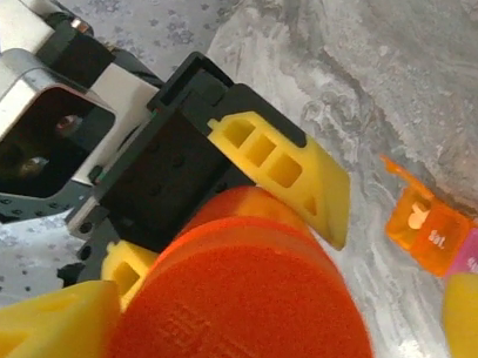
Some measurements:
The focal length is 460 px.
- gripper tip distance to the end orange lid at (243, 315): 0.014 m
